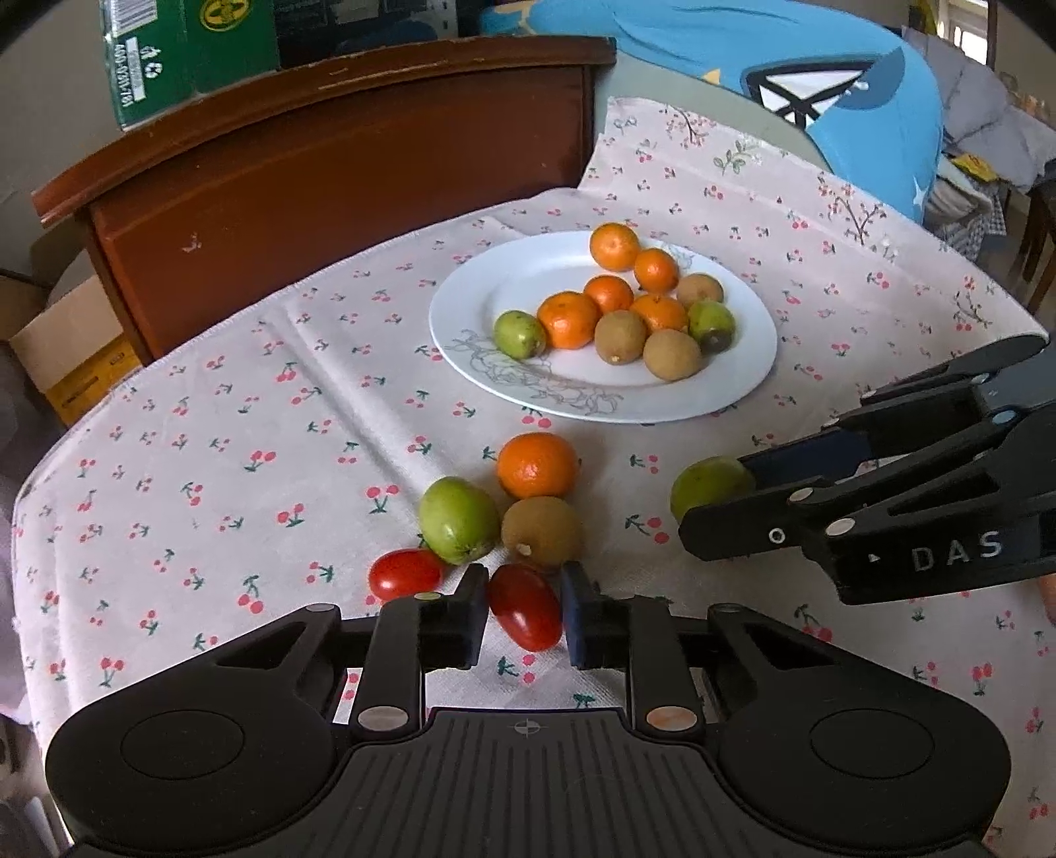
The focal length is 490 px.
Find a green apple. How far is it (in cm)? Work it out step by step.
Pixel: (459, 520)
Opposite edges: (425, 492), (492, 551)
Apparent size = sqrt((492 - 425)^2 + (551 - 492)^2) = 89 px
Real size ≈ 3.2 cm
Depth = focal length * real size / apparent size = 490 * 3.2 / 89 = 17.6 cm
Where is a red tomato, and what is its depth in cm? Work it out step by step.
Pixel: (525, 608)
Opposite edges: (501, 566), (551, 647)
Apparent size = sqrt((551 - 501)^2 + (647 - 566)^2) = 95 px
Real size ≈ 3.0 cm
Depth = focal length * real size / apparent size = 490 * 3.0 / 95 = 15.5 cm
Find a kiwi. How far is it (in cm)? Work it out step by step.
Pixel: (542, 532)
Opposite edges: (501, 532), (583, 532)
Apparent size = 583 - 501 = 82 px
Real size ≈ 2.9 cm
Depth = focal length * real size / apparent size = 490 * 2.9 / 82 = 17.3 cm
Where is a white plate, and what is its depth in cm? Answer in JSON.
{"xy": [740, 387], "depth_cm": 23.0}
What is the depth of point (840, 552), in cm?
9.3
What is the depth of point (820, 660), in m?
0.070
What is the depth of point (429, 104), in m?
0.307
